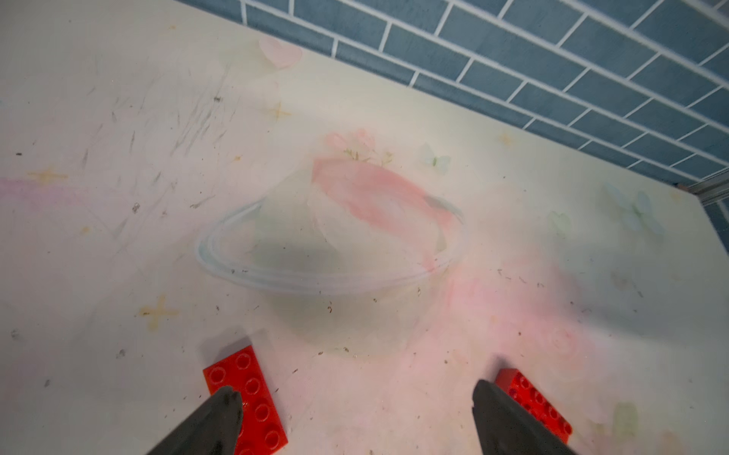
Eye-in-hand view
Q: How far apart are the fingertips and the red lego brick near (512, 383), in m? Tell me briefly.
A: From the end effector fingertips to the red lego brick near (512, 383) it is 0.196 m.
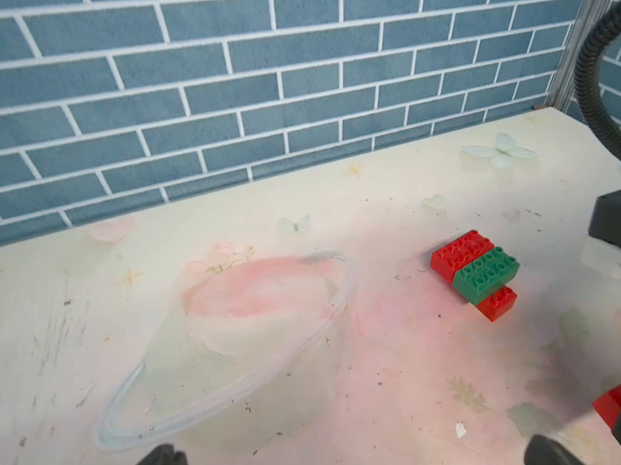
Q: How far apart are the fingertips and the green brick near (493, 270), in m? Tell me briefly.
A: From the end effector fingertips to the green brick near (493, 270) it is 0.295 m.
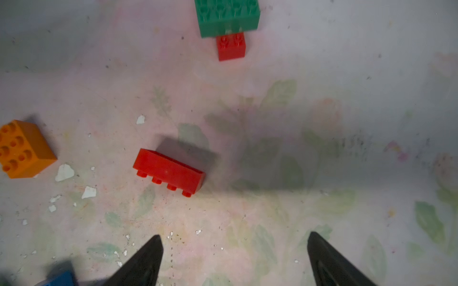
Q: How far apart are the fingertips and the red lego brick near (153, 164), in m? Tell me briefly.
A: From the end effector fingertips to the red lego brick near (153, 164) it is 0.100 m.
